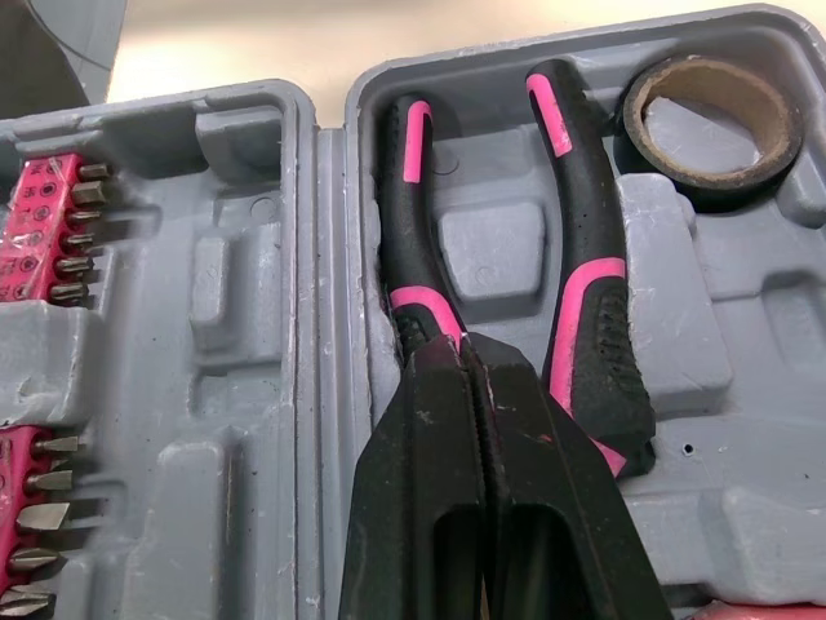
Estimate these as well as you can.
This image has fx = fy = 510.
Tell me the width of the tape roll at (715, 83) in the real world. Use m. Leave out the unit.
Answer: 0.039
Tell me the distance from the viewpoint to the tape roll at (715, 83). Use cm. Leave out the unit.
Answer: 12.4
